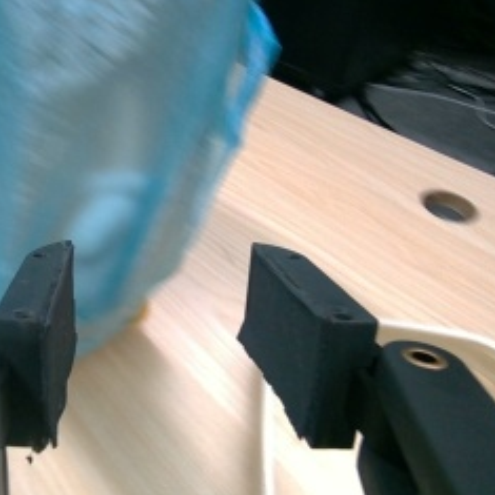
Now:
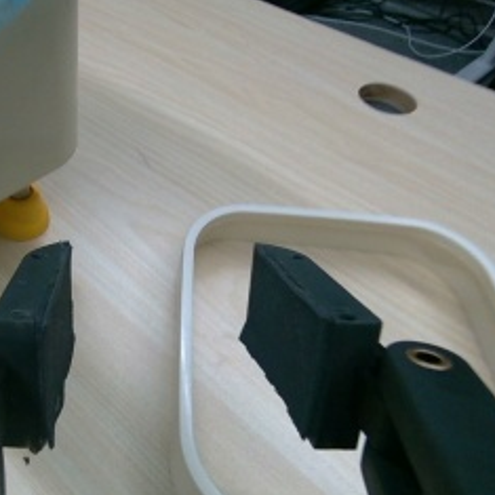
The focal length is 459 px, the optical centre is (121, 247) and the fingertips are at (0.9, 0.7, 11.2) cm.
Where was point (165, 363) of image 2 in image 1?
[246, 440]
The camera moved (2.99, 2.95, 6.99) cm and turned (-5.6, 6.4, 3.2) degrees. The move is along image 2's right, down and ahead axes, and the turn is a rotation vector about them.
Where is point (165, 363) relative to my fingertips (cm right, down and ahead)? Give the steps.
Match in image 1: (246, 440)
Lens distortion: small
Without the rotation = (246, 440) rotated by (5.6, -6.4, -3.2) degrees = (198, 380)
Parallax in x = 198 − 165 = 33 px
Pixels from centre = 198 − 121 = 77 px
Depth = (focal length × move right − pixels from centre × move ahead) ÷ parallax = (459 × 2.99 − 77 × 6.99) ÷ 33 = (1372.41 − 538.23) ÷ 33 = 834.18 ÷ 33 = 25.3 cm
Right of the camera = (x − centre x) × depth ÷ focal length = (165 − 121) × 25.3 ÷ 459 = 2.4 cm
Down from the camera = (y − centre y) × depth ÷ focal length = (363 − 247) × 25.3 ÷ 459 = 6.4 cm
Offset = (right, down, depth) − fingertips = (2.4, 6.4, 25.3) − (0.9, 0.7, 11.2) = (1.5, 5.7, 14.1) cm
Would closing now pinch that exact spot? no
